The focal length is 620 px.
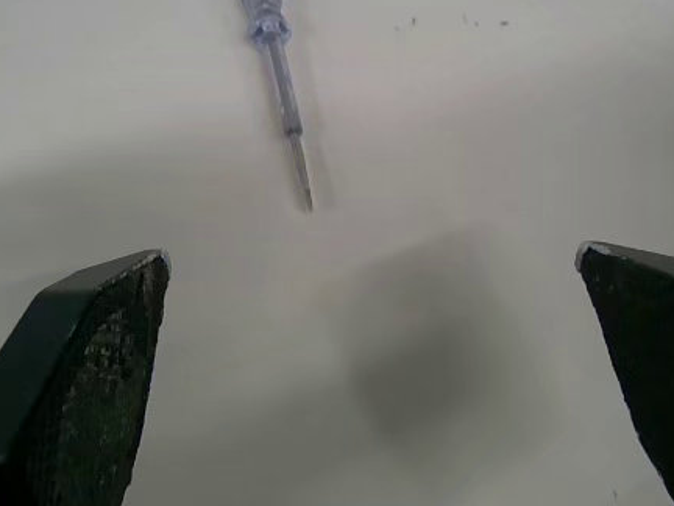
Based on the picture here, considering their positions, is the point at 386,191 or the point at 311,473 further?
the point at 386,191

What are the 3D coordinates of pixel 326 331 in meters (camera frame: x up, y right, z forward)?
(-0.017, -0.002, 0.133)

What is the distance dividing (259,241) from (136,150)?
0.122 ft

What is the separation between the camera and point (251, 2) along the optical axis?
169mm

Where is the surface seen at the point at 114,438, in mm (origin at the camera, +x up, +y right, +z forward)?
(-23, -28, 77)

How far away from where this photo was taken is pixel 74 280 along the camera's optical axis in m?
0.080

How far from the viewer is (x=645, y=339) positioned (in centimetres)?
8.6

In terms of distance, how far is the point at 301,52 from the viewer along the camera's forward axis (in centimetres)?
16.3

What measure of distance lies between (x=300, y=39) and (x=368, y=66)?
2.0 cm

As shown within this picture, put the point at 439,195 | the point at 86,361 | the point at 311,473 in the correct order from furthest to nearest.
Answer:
the point at 439,195, the point at 311,473, the point at 86,361

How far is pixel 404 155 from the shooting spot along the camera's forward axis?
0.152m

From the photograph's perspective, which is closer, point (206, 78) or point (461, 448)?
point (461, 448)

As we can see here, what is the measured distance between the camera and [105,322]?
76 mm

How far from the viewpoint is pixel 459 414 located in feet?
0.415

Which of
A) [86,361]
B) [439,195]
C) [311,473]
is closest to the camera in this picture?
[86,361]

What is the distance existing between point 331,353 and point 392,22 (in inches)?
3.86

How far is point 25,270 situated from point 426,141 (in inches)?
3.83

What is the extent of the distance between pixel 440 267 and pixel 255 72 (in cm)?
7.0

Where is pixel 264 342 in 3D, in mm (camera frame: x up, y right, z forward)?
(-19, -15, 130)

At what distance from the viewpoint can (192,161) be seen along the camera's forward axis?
143 millimetres

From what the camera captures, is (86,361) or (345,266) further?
(345,266)

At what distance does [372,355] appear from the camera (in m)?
0.131
